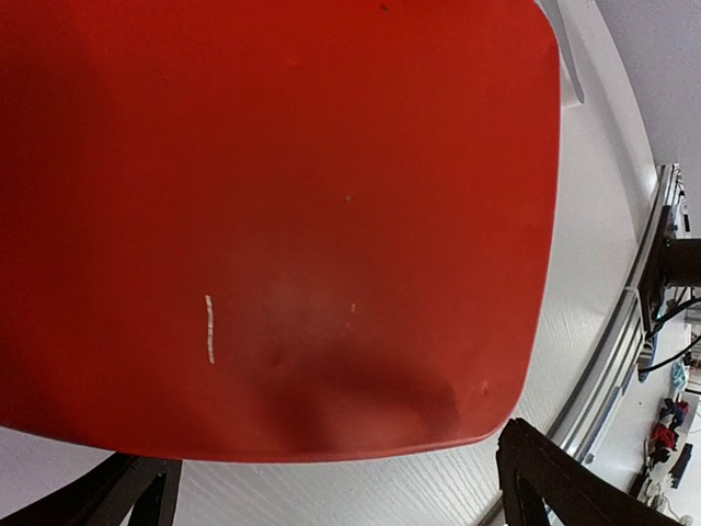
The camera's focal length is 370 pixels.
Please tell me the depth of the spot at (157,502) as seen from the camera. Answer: 7.7 cm.
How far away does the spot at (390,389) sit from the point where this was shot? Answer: 9.1 cm.
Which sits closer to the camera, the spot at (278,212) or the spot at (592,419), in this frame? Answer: The spot at (278,212).
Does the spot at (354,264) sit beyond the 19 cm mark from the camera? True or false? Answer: False.
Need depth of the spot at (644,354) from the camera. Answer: 34.3 cm.
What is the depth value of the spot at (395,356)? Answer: 9.1 cm.
